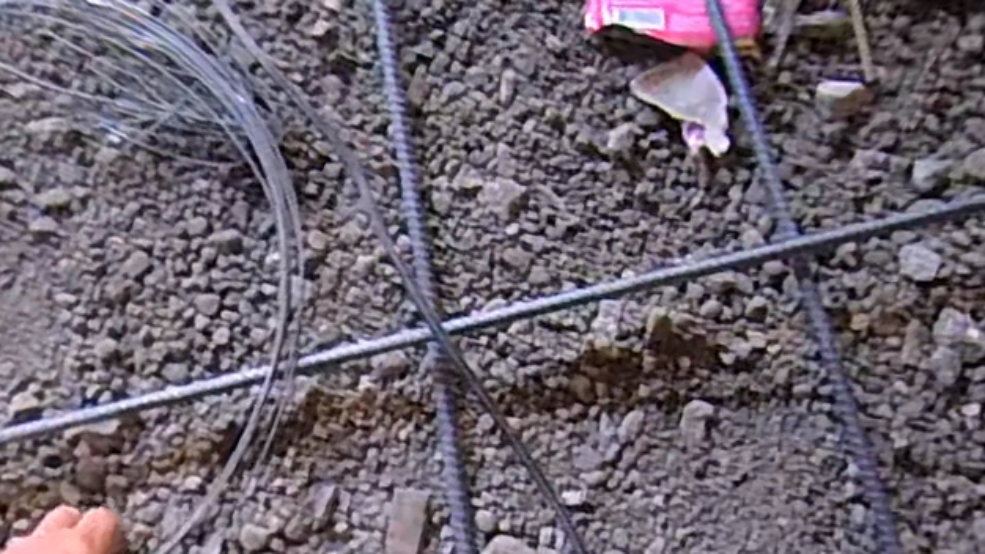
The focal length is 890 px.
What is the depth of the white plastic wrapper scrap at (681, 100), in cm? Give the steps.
Endpoints: (642, 72), (725, 153)
Physical size ≈ 7.8 cm
Apparent size = √((725 - 642)² + (153 - 72)²) = 116 px
Depth = focal length · physical size / apparent size = 890 · 7.8 / 116 = 59.8 cm
